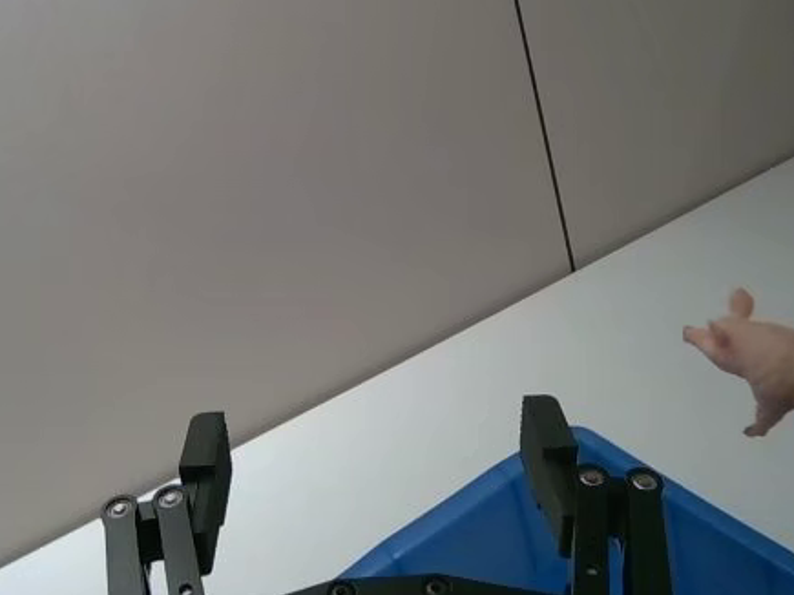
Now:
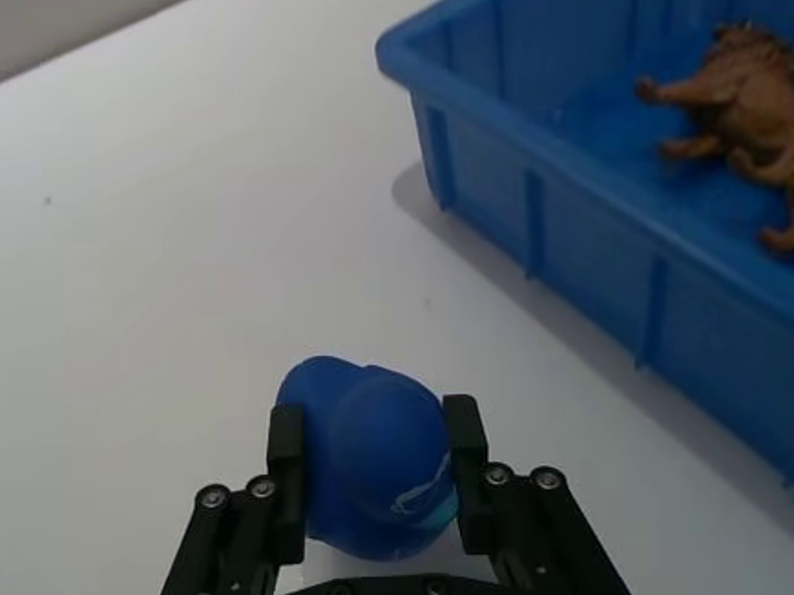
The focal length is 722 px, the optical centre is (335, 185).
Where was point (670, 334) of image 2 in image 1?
out of view
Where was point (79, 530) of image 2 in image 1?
out of view
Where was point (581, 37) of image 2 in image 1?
[483, 573]
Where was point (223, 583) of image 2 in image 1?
on the gripper
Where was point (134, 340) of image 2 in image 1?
out of view
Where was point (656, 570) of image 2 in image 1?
out of view
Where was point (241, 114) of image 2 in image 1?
out of view
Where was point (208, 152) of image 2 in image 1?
out of view
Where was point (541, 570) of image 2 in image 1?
on the gripper
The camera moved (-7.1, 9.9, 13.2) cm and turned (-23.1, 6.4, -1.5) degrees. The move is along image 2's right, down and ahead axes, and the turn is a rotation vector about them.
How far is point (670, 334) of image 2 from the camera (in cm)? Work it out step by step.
Same point in image 1: out of view, so can't triangulate
Depth ≈ 19.1 cm
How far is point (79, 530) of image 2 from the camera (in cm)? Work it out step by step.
Same point in image 1: out of view, so can't triangulate
Depth ≈ 21.6 cm
